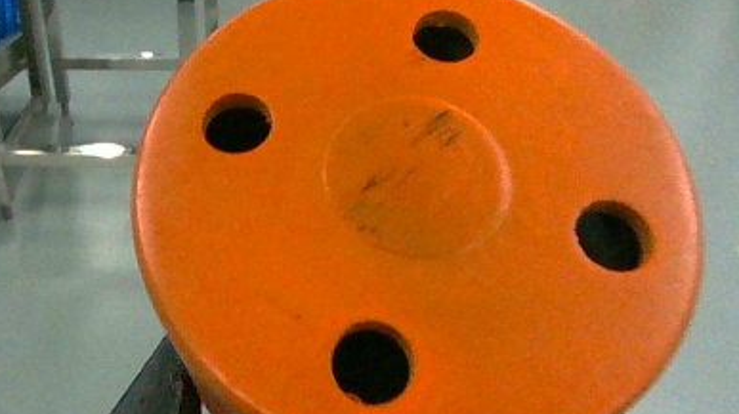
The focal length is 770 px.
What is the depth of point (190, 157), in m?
0.068
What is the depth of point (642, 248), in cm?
6.4
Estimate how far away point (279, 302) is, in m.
0.061
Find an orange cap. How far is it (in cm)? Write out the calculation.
Pixel: (422, 212)
Edges: (136, 225), (697, 225)
Size in the image = 697 - 136 = 561 px
True size: about 4.7 cm
Distance = focal length * true size / size in the image = 770 * 4.7 / 561 = 6.5 cm
